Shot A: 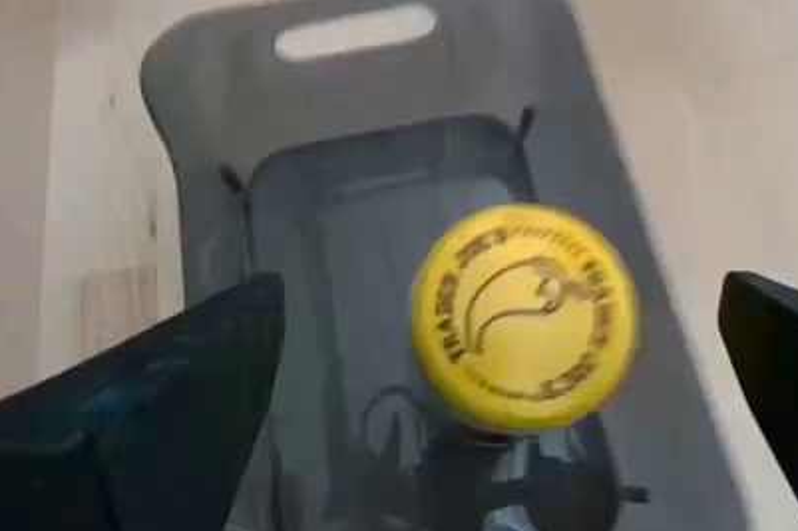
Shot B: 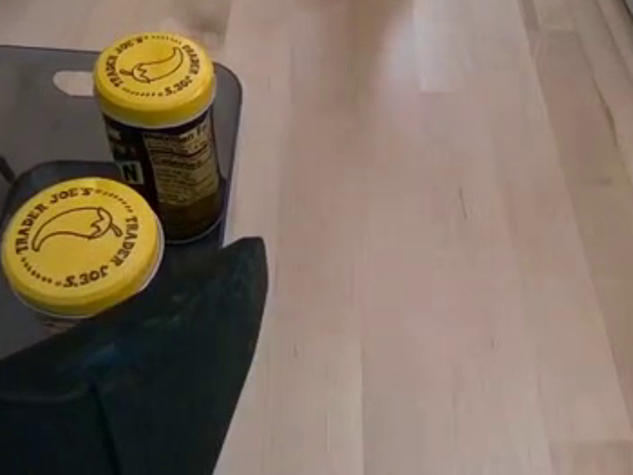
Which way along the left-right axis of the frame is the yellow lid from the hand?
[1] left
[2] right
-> [1] left
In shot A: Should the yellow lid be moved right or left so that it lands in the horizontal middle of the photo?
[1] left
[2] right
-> [1] left
